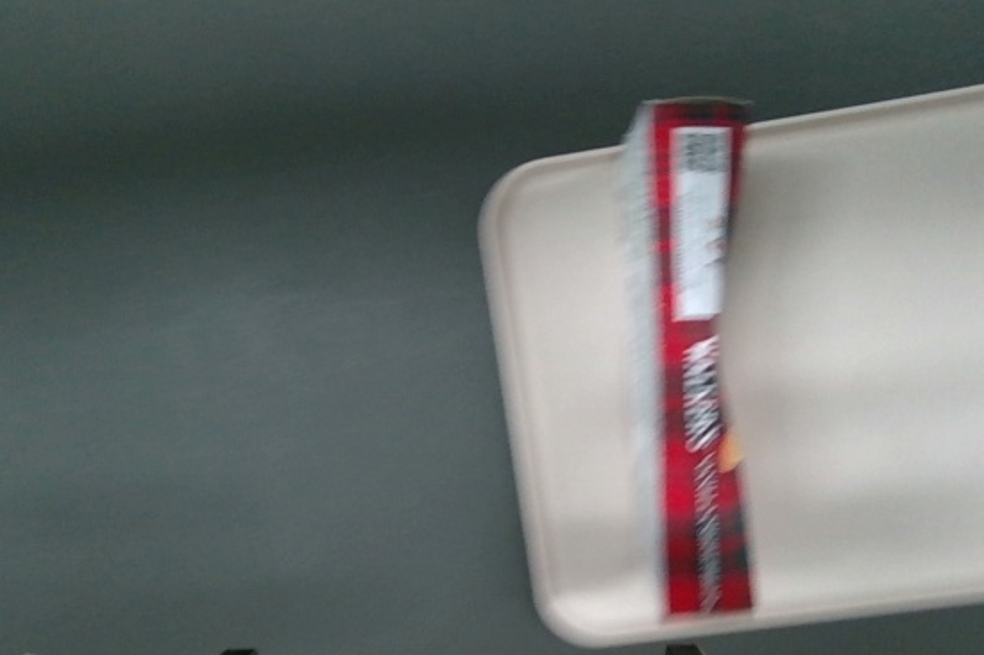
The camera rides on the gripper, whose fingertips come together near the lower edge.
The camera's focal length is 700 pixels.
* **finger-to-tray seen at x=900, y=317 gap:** 12.7 inches.
